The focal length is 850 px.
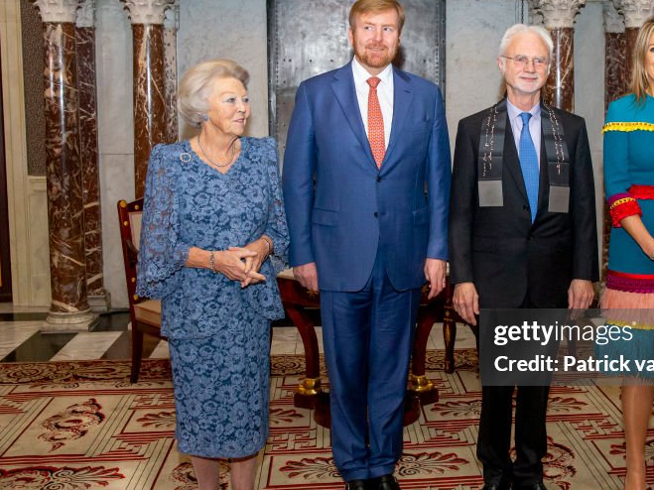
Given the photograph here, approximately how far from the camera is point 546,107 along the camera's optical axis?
3092 mm

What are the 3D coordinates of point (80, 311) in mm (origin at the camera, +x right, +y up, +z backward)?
(-1927, -525, -6855)

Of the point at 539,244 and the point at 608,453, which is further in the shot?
the point at 608,453

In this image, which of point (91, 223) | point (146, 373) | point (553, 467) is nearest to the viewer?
point (553, 467)

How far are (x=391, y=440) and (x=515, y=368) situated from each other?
564 millimetres

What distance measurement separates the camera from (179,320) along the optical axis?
2.95 metres

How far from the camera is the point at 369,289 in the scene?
318 centimetres

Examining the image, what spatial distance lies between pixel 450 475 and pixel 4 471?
1939 mm

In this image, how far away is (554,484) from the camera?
3.51m

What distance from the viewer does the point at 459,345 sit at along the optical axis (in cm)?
592

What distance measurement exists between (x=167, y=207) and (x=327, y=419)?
180 cm

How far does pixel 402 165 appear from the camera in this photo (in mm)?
3122

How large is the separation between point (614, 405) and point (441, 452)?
117 cm

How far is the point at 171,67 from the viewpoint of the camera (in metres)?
6.96

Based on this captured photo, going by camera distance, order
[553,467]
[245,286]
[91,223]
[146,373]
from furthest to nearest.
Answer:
[91,223], [146,373], [553,467], [245,286]

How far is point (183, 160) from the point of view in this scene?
292 centimetres

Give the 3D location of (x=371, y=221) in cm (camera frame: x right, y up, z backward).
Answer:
(16, 8, -310)

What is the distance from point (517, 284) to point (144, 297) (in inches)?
51.1

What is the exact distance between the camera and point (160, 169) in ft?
9.54

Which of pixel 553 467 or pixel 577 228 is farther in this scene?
pixel 553 467

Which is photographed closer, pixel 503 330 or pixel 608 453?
pixel 503 330

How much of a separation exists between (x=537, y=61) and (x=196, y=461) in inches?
73.0

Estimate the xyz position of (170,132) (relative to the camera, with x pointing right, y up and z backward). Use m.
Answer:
(-1.26, 0.91, -6.99)
